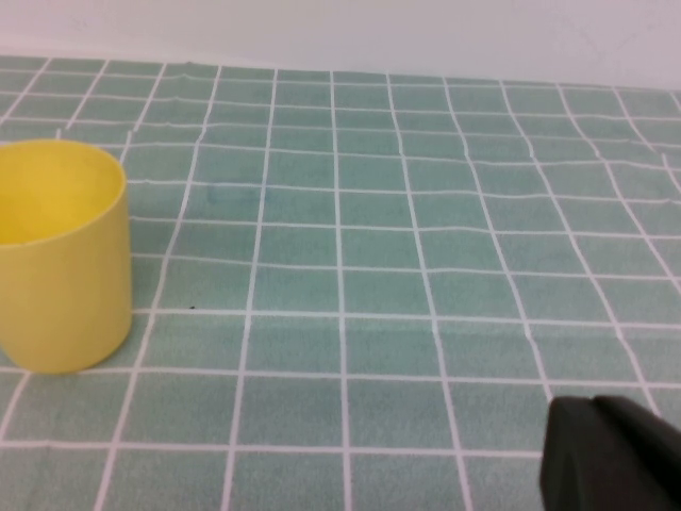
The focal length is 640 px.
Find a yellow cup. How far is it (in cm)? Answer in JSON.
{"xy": [61, 257], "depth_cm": 24.7}
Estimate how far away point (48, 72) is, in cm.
54.3
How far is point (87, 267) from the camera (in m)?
0.261
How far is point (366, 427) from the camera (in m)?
0.289
